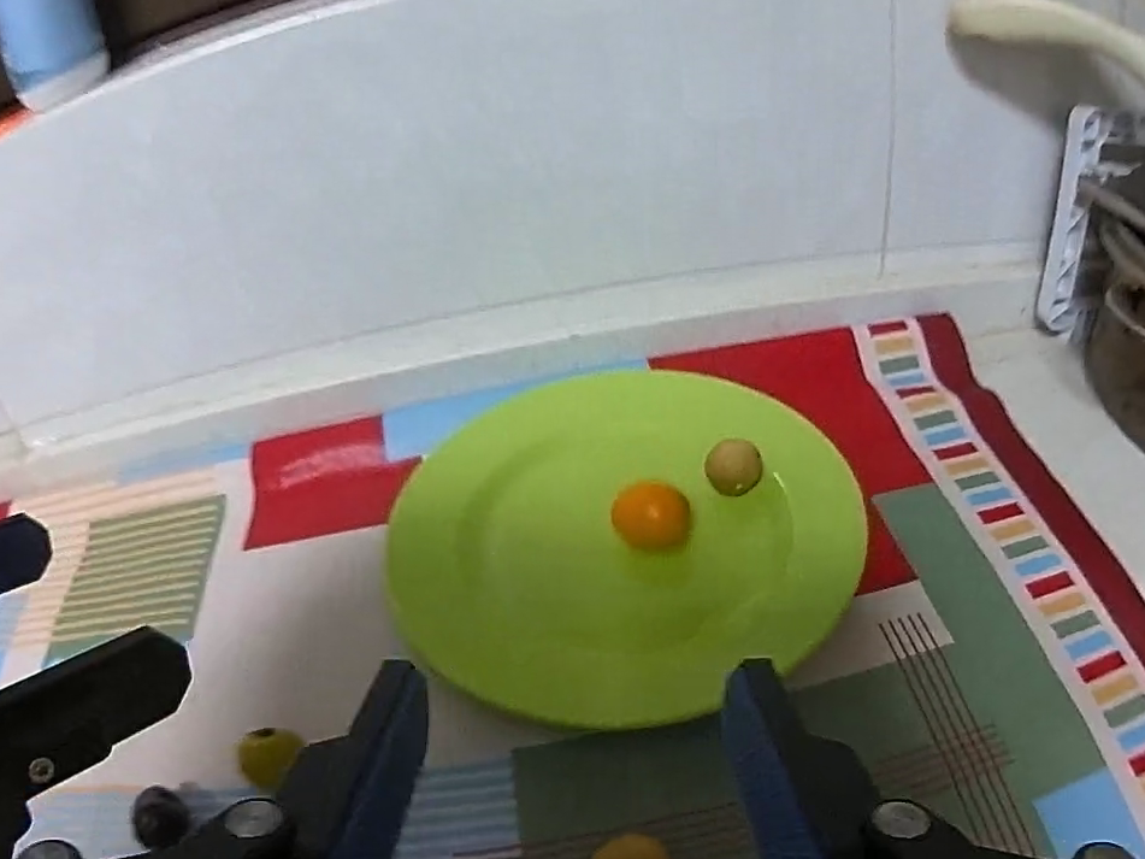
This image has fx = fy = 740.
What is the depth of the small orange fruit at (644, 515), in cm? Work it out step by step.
Actual size ≈ 3.4 cm
Opposite edges: (611, 515), (690, 515)
Size in pixels = 690 - 611 = 79 px
Depth = focal length * actual size / size in pixels = 740 * 3.4 / 79 = 31.8 cm
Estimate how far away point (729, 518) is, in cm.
34.2
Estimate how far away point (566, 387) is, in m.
0.412
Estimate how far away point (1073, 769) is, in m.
0.223
